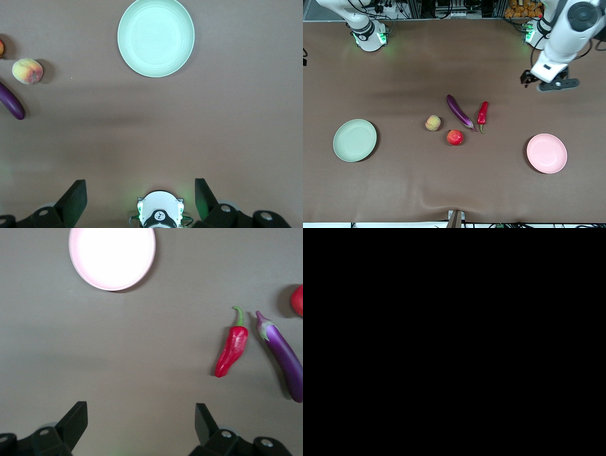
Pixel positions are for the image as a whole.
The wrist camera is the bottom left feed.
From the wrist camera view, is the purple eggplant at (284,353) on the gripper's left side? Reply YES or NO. NO
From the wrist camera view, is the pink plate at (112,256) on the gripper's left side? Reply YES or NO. YES
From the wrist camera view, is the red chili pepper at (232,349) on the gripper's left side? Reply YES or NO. NO
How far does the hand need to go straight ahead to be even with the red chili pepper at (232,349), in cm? 26.6 cm
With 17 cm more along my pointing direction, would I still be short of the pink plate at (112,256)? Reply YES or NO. YES
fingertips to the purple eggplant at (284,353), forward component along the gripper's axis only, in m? 0.257 m
